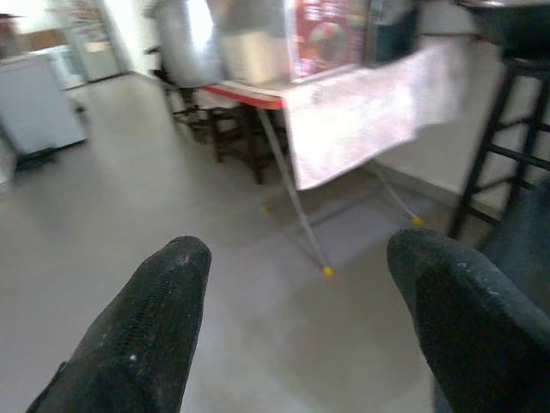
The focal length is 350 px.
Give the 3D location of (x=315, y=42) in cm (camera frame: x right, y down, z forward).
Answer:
(7.2, -32.1, 68.0)

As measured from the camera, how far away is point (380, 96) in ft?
2.519

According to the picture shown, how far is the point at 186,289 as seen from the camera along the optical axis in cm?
7.8

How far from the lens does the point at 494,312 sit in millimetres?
62

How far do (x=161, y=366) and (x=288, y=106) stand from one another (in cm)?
65.0

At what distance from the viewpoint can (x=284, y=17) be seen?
2.067ft

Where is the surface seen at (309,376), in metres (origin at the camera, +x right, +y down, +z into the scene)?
(0.078, 0.426, 0.881)

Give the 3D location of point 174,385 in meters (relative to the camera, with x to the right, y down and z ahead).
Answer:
(-0.020, 0.034, 0.067)

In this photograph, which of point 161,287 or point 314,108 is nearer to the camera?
point 161,287

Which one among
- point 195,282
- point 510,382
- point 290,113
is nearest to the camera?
point 510,382

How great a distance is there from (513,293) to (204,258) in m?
0.071

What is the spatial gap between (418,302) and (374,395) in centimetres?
85.9

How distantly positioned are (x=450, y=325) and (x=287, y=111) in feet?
2.101

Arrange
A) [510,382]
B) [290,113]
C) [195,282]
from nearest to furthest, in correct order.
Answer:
[510,382] < [195,282] < [290,113]

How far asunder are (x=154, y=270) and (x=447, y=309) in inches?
2.47

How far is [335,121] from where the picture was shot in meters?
0.739

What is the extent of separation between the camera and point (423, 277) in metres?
0.080

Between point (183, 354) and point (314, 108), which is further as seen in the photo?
point (314, 108)

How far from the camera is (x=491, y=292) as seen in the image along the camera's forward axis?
65 millimetres

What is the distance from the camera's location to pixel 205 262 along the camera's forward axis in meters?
0.097

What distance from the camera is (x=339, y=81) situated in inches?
27.69

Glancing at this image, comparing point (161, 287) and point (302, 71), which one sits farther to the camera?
point (302, 71)

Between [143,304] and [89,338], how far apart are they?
0.010 metres
